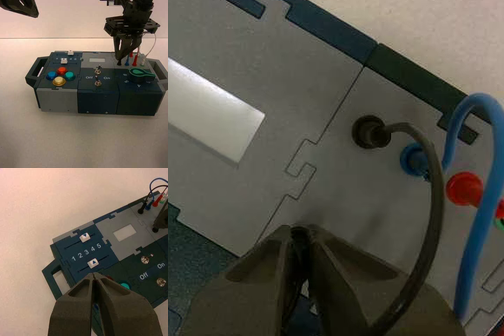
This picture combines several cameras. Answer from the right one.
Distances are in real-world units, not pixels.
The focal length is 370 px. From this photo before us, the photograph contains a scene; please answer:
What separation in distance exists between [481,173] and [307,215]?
0.073m

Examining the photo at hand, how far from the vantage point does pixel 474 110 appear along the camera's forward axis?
155 mm

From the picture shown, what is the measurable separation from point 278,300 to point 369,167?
8.9 centimetres

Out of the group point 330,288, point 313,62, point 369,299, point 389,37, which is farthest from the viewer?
point 389,37

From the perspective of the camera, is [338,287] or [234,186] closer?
[338,287]

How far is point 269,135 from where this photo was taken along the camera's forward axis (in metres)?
0.154

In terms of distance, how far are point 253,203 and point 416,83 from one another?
8.4cm

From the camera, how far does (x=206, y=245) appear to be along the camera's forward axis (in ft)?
0.528

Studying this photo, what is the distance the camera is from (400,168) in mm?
158

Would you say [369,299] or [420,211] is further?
[420,211]

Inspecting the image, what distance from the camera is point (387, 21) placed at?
9.03 inches

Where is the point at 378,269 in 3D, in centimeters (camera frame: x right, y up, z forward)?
(1.0, -2.6, 9.7)

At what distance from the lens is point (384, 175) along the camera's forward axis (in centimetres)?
15.9

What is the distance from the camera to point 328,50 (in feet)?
0.488

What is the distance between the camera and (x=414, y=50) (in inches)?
9.19

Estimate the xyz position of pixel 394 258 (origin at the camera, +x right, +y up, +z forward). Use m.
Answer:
(0.025, -0.039, 0.165)

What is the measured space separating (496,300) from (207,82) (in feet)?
0.511

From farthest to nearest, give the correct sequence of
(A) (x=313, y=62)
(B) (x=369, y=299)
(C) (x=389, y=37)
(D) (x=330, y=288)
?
1. (C) (x=389, y=37)
2. (A) (x=313, y=62)
3. (D) (x=330, y=288)
4. (B) (x=369, y=299)

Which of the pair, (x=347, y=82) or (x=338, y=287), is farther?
(x=347, y=82)

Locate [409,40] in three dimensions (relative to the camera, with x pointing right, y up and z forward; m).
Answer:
(0.043, 0.077, 0.232)

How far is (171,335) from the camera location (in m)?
0.168

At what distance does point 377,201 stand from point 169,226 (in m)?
0.093

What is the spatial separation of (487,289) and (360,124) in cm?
9.0
